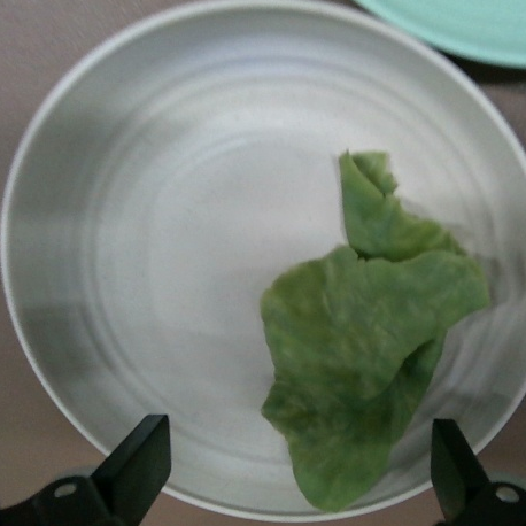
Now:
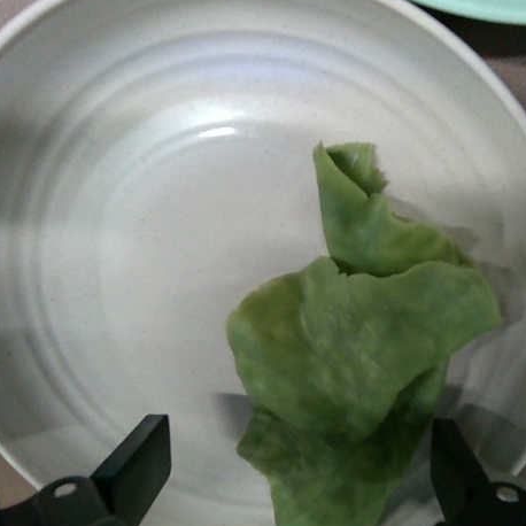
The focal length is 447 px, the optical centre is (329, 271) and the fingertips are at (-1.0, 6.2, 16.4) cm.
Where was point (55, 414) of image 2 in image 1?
[102, 376]
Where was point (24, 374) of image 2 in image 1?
[78, 341]
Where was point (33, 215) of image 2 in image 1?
[94, 205]
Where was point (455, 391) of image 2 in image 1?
[449, 362]
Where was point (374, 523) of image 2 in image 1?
[380, 471]
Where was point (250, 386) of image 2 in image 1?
[278, 354]
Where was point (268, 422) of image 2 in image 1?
[288, 386]
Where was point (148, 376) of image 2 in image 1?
[185, 346]
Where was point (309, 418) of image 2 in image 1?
[328, 381]
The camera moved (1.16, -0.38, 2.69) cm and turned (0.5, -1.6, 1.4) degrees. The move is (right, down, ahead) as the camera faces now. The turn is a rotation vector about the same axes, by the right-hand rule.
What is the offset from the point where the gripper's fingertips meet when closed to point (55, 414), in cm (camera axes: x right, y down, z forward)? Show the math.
In image 1: (102, 376)
Lens distortion: small
Without the rotation = (102, 376) rotated by (-0.5, 1.6, -1.4) degrees = (120, 384)
Parallax in x = 120 - 55 = 65 px
Pixels from centre = 120 - 329 = -209 px
Depth = (focal length * move right - pixels from centre * move ahead) / parallax = (447 * 1.16 - (-209) * 2.69) / 65 = (518.52 - (-562.21)) / 65 = 1080.73 / 65 = 16.6 cm
Right of the camera ~ -10.3 cm
Down from the camera ~ 5.4 cm
From the fingertips = (right, down, depth) - fingertips = (-10.3, 5.4, 16.6) - (-1.0, 6.2, 16.4) = (-9.3, -0.8, 0.2) cm
Between the fingers? no
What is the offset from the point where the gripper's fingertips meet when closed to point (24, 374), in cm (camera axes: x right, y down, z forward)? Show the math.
In image 1: (78, 341)
Lens distortion: small
Without the rotation = (78, 341) rotated by (-0.5, 1.6, -1.4) degrees = (96, 350)
Parallax in x = 96 - 24 = 72 px
Pixels from centre = 96 - 329 = -233 px
Depth = (focal length * move right - pixels from centre * move ahead) / parallax = (447 * 1.16 - (-233) * 2.69) / 72 = (518.52 - (-626.77)) / 72 = 1145.29 / 72 = 15.9 cm
Right of the camera ~ -11.0 cm
Down from the camera ~ 3.8 cm
From the fingertips = (right, down, depth) - fingertips = (-11.0, 3.8, 15.9) - (-1.0, 6.2, 16.4) = (-10.0, -2.4, -0.5) cm
Between the fingers? no
